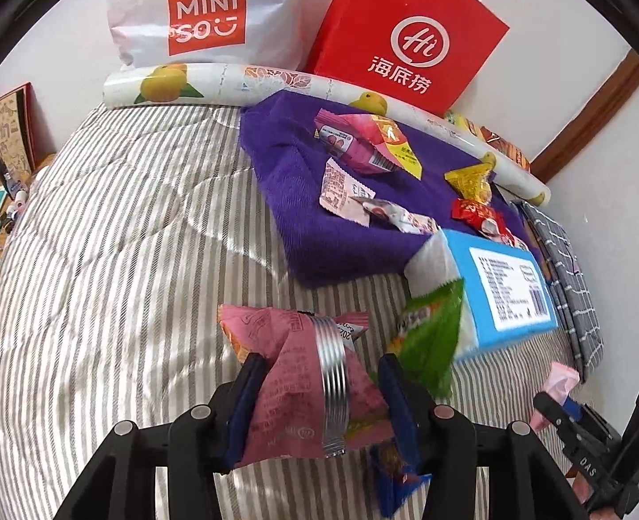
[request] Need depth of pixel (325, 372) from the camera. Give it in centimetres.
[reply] 8.7 centimetres
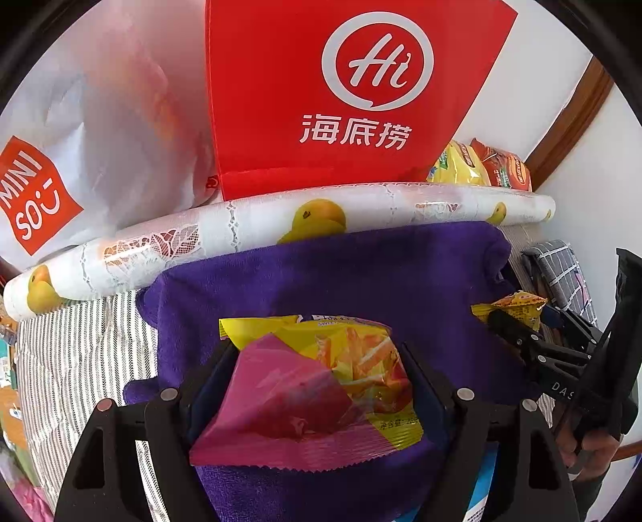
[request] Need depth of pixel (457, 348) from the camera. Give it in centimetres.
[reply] 19.2 centimetres
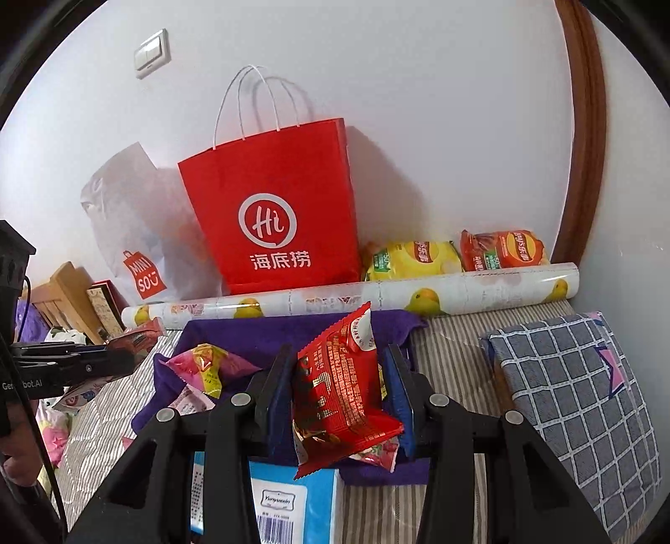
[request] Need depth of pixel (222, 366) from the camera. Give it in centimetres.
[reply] 27.4 centimetres
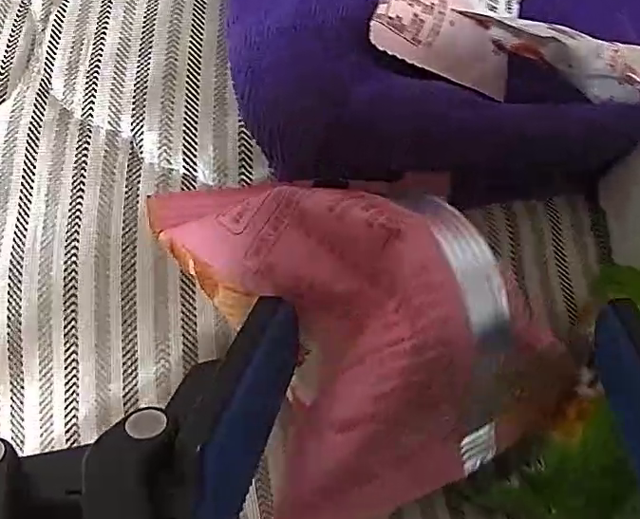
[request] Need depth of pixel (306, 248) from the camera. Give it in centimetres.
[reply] 11.7 centimetres
